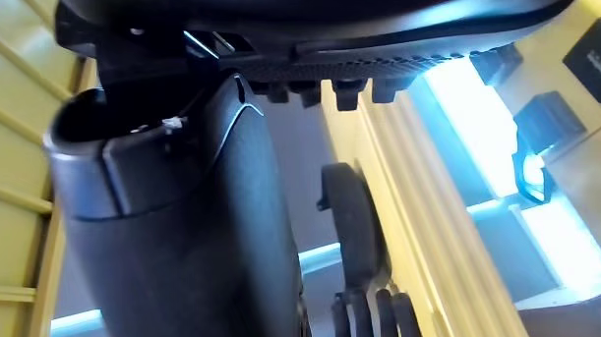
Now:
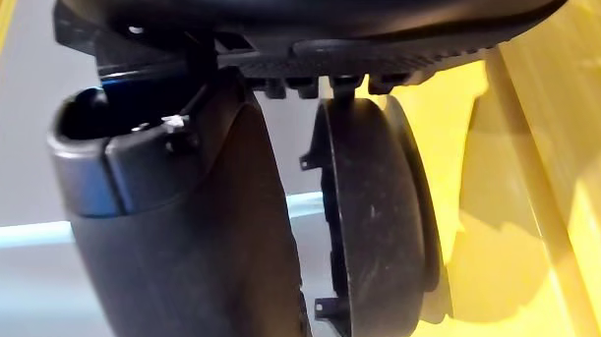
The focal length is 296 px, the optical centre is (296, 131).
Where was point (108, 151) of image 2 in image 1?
on the gripper
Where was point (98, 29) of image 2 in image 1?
on the gripper
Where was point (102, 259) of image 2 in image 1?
on the gripper
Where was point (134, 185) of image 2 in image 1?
on the gripper
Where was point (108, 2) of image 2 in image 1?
on the gripper
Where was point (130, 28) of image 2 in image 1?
on the gripper
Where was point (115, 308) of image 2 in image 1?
on the gripper
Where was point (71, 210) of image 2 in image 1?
on the gripper
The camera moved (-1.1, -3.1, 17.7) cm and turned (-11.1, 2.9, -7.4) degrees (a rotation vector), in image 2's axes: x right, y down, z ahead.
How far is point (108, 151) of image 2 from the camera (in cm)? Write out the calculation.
Same point in image 1: it moves with the camera, so can't triangulate
Estimated depth ≈ 4.6 cm
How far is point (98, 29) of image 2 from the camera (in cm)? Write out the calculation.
Same point in image 1: it moves with the camera, so can't triangulate
Estimated depth ≈ 6.2 cm
